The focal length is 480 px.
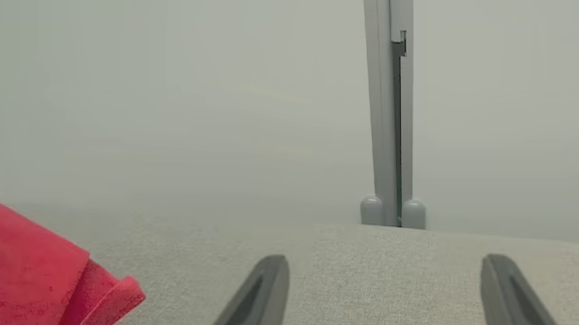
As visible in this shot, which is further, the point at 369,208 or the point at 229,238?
the point at 369,208

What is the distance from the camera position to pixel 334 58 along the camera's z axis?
2.402 ft

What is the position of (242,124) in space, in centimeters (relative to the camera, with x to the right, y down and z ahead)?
(-7.7, -6.1, 83.8)

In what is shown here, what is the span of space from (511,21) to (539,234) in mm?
327

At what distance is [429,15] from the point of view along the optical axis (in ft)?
2.143

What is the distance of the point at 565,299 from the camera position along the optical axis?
0.318 meters

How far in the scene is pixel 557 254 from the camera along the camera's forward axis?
0.382 m

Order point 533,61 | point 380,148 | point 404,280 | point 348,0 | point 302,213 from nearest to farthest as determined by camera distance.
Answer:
point 404,280 → point 533,61 → point 348,0 → point 380,148 → point 302,213

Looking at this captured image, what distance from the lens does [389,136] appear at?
751mm

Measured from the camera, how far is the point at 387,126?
744 mm

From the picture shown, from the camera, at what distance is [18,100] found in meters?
1.001

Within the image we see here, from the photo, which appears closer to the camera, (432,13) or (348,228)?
(348,228)

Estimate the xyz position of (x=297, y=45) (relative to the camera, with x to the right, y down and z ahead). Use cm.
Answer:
(1.4, -17.2, 74.7)

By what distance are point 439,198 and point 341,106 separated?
21.5 centimetres

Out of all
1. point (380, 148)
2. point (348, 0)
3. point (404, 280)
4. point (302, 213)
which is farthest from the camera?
point (302, 213)

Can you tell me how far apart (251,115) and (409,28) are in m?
0.295

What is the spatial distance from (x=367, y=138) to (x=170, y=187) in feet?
1.323

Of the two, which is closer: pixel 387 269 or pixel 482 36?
pixel 387 269

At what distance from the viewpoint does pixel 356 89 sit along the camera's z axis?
737 millimetres

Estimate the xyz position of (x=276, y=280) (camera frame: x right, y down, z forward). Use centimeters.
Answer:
(-0.3, 2.4, 9.6)

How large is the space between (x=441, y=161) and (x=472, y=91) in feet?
0.387

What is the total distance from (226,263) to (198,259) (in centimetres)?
2.9

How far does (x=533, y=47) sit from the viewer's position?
61.0 cm
